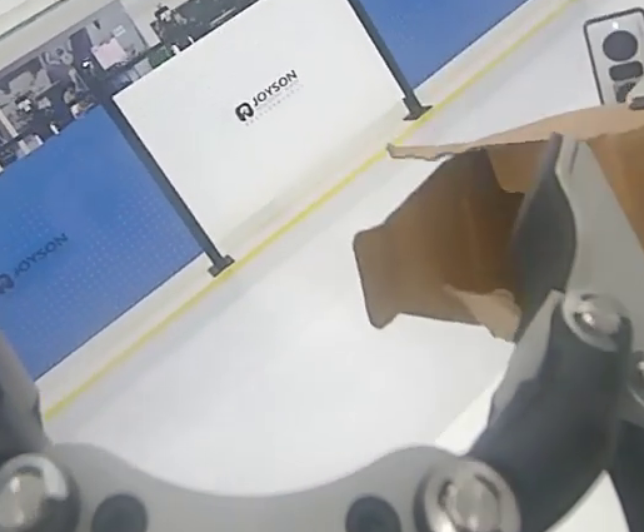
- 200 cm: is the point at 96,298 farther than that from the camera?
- yes
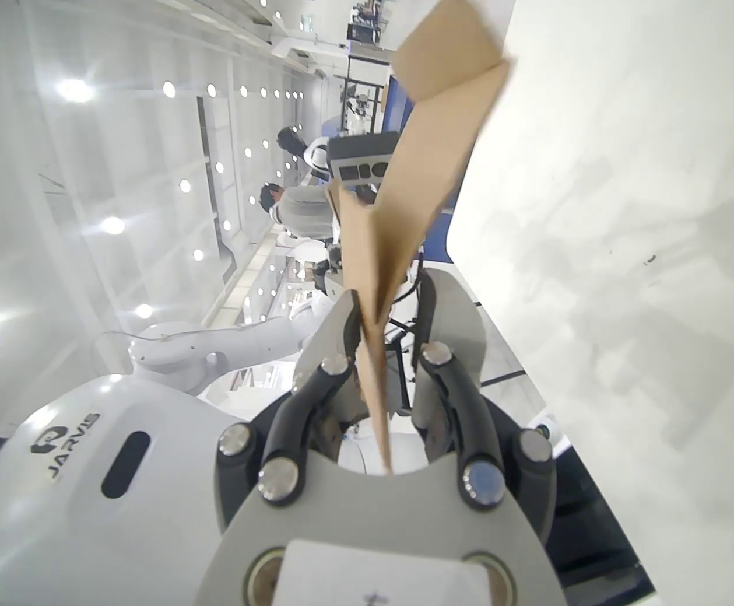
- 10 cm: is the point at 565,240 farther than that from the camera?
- yes
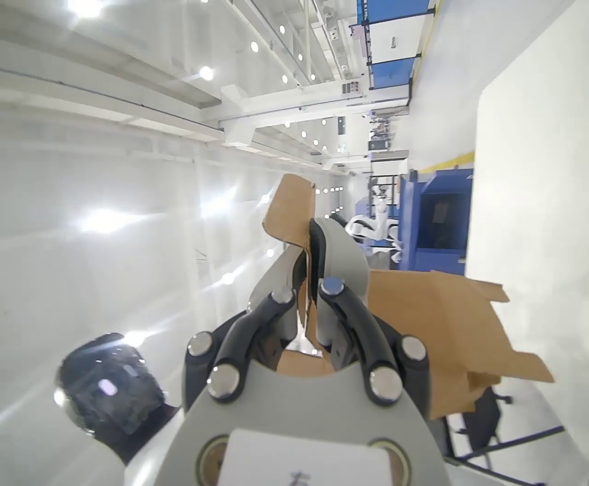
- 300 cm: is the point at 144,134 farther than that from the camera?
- yes
